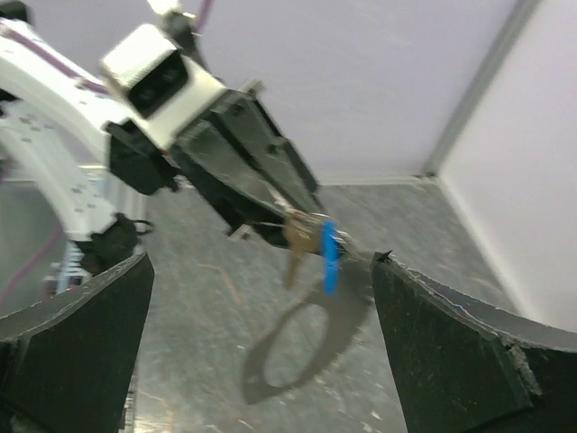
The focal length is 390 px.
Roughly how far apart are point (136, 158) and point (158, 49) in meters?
0.168

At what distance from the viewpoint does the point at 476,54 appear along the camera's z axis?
0.826 meters

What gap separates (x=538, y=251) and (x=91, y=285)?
2.769 ft

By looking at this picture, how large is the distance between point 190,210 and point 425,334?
734mm

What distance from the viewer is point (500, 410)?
71mm

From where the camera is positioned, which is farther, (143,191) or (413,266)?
(413,266)

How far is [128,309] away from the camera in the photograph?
0.119 metres

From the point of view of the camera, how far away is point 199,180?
0.252 meters

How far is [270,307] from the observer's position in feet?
2.225

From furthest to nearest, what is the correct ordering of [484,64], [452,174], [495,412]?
[452,174]
[484,64]
[495,412]

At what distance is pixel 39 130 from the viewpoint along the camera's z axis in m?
0.470

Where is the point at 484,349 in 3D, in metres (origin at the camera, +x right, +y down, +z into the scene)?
(0.037, 0.025, 0.075)

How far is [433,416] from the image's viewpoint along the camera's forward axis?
98mm

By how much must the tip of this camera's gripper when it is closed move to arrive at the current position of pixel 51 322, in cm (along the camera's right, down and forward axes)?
(-3.9, 0.5, -7.0)

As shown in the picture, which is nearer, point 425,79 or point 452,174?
point 425,79

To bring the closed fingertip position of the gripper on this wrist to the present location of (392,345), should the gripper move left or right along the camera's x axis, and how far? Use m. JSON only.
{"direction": "right", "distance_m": 0.044}

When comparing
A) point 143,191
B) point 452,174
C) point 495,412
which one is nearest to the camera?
point 495,412

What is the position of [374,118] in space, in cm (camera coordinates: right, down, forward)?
(19.5, -22.4, 90.5)

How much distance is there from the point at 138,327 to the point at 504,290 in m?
0.832

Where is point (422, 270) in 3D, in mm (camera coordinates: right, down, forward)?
(267, 107, 796)

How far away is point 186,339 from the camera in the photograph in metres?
0.611

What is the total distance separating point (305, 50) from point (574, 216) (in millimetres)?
562

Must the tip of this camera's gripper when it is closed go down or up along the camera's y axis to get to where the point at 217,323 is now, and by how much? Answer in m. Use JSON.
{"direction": "down", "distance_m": 0.160}

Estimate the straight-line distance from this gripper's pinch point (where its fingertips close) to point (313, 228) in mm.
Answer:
81

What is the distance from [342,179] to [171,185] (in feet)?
2.056

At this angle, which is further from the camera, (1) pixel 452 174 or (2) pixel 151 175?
(1) pixel 452 174

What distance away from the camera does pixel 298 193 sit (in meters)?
0.236
